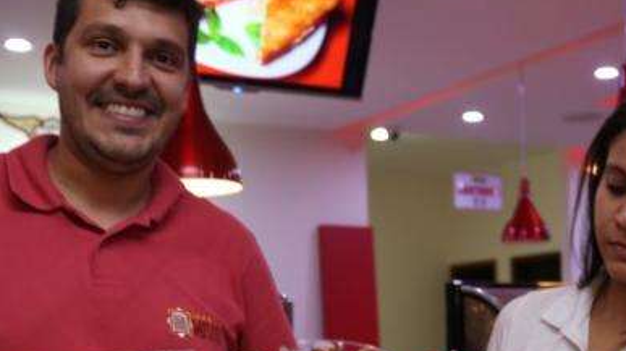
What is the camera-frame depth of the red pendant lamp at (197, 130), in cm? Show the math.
Opposite edges: (189, 85), (240, 192)
True size across the view ≈ 35.1 cm
Size in pixels = √((240 − 189)² + (192 − 85)²) = 119 px
Focal length ≈ 960 px
Distance from the camera = focal length × true size / size in pixels = 960 × 35.1 / 119 = 283.2 cm
